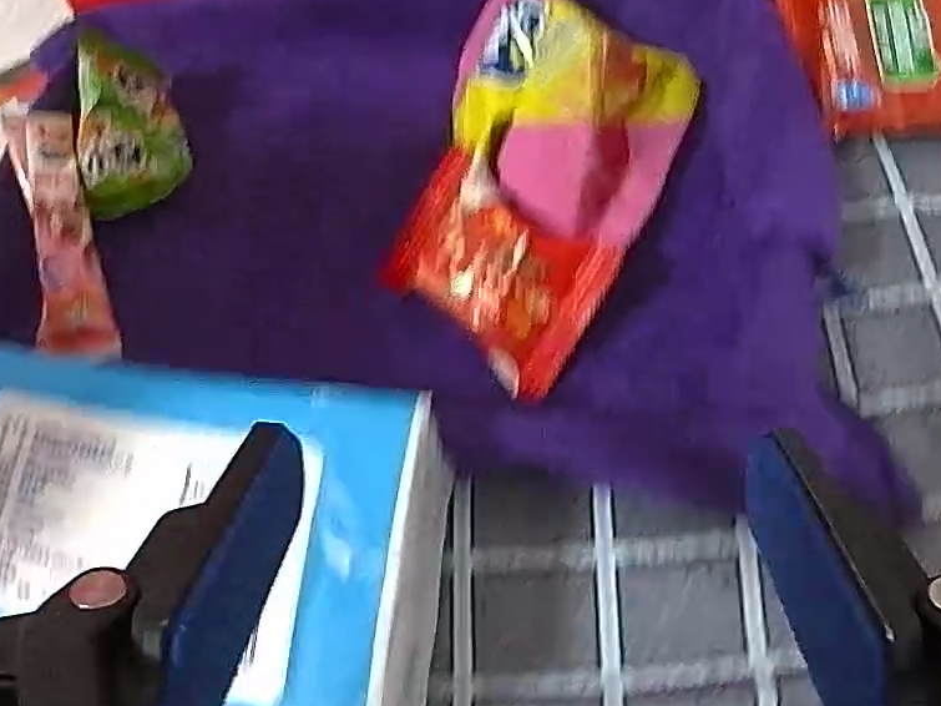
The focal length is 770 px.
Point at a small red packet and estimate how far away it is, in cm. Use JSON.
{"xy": [497, 277], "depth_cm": 24.2}
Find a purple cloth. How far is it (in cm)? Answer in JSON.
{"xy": [310, 202], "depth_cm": 30.0}
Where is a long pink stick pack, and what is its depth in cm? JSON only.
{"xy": [67, 252], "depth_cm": 26.9}
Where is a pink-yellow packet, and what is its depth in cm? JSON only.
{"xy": [572, 102], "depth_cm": 25.3}
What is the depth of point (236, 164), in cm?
31.6
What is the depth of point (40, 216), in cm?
27.1
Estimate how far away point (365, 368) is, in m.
0.255
